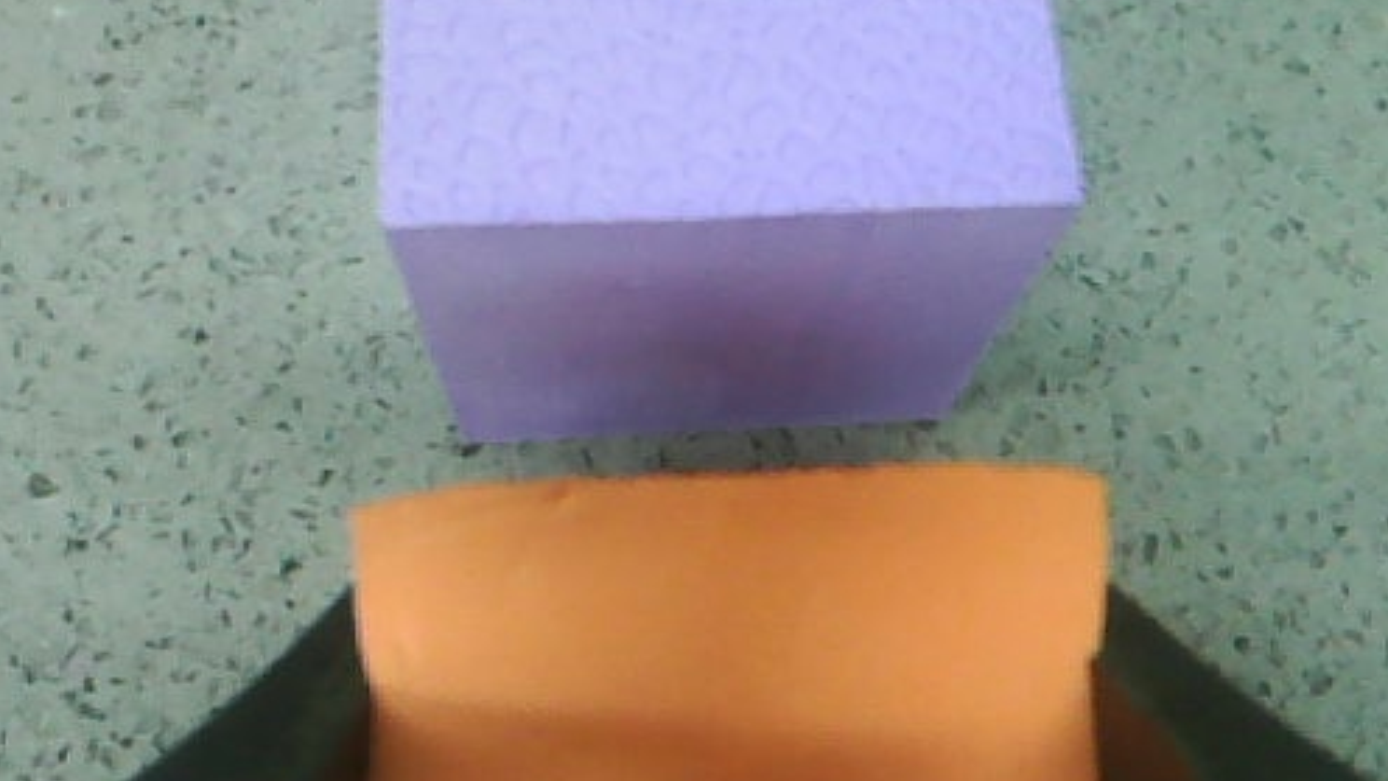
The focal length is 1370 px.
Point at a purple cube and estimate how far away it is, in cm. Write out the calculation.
Pixel: (731, 163)
Opposite edges: (384, 88), (1061, 88)
Size in the image = 1061 - 384 = 677 px
Physical size: about 6.0 cm
Distance from the camera = focal length * physical size / size in the image = 1370 * 6.0 / 677 = 12.1 cm
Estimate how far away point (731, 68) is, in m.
0.121
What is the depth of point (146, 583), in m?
0.161
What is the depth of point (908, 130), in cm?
12.0
